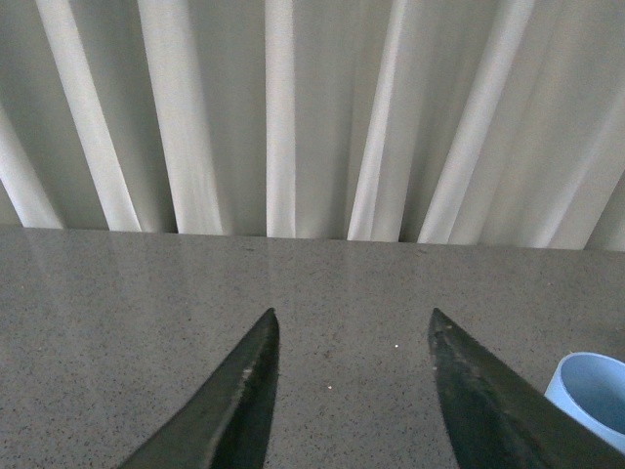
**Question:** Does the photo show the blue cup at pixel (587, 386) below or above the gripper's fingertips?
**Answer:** The blue cup at pixel (587, 386) appears below the gripper's fingertips in the photo.

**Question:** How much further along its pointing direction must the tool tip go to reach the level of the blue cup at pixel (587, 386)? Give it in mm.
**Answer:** For the fingertips to be even with the blue cup at pixel (587, 386), the arm must advance 142 mm.

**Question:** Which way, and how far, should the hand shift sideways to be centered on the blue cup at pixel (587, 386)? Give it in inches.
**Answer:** The left/right gap between the gripper fingers and the blue cup at pixel (587, 386) measures 8.8 in to the right.

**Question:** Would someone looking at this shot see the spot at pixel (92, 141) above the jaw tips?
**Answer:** Yes.

